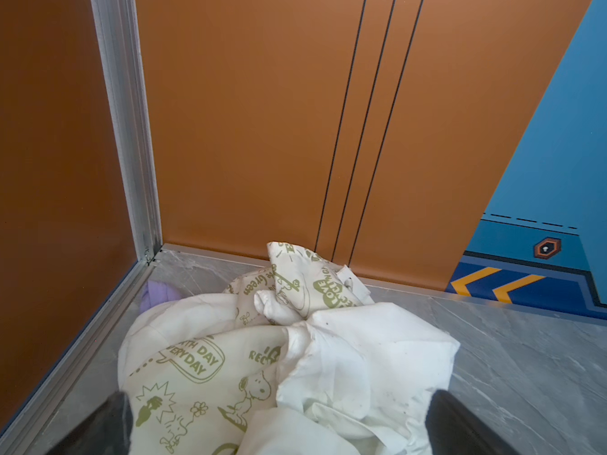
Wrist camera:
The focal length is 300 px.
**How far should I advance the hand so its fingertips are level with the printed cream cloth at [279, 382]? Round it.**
11 centimeters

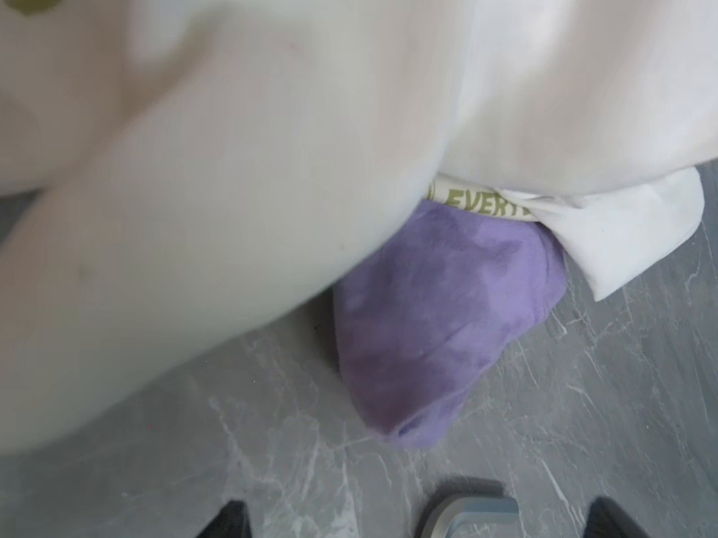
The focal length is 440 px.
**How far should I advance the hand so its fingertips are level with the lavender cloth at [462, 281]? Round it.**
7 centimeters

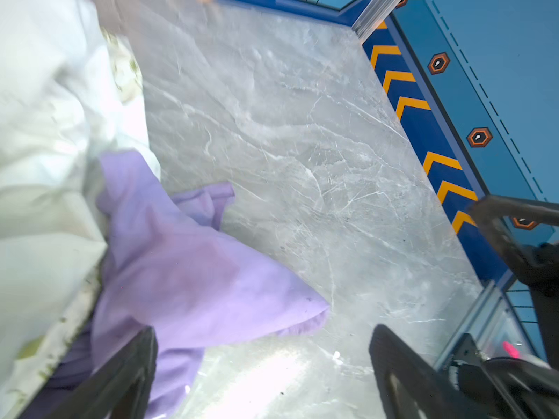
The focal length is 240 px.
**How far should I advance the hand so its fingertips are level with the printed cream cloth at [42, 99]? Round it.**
10 centimeters

